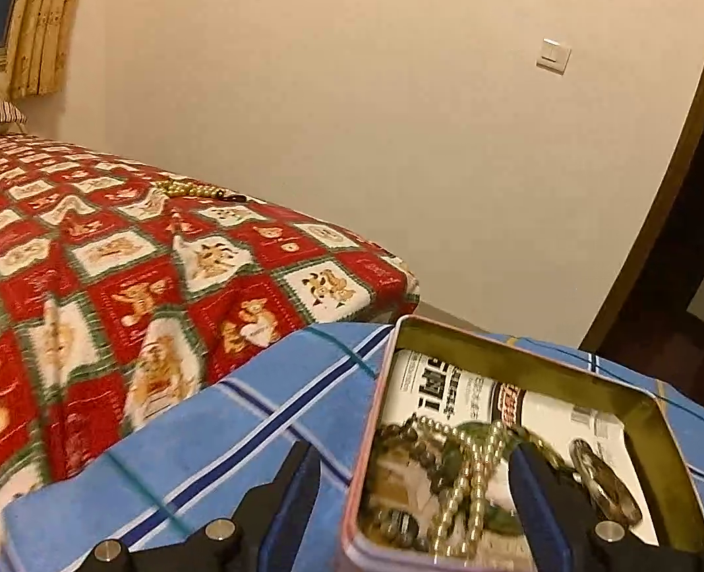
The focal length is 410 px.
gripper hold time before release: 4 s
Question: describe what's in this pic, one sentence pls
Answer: A gripper is held over an open metal tin containing bead strands and other trinkets, with a red patchwork-print bed cover and a plain wall with a light switch behind it.

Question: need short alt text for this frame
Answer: An open tin of beaded jewelry on blue striped fabric beside a bed with a red patterned cover.

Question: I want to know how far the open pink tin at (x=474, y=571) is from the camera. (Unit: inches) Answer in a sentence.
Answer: From the viewpoint of this photo, the open pink tin at (x=474, y=571) is 4.4 inches away.

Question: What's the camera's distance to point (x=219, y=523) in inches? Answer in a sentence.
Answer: The camera sees point (x=219, y=523) at a depth of 2.9 inches.

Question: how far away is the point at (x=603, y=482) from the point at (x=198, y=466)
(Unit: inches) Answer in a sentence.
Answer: Between the point at (x=198, y=466) and the point at (x=603, y=482), the distance is 9.1 inches.

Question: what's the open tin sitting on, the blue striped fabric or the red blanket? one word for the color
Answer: Blue

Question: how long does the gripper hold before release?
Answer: 4 seconds

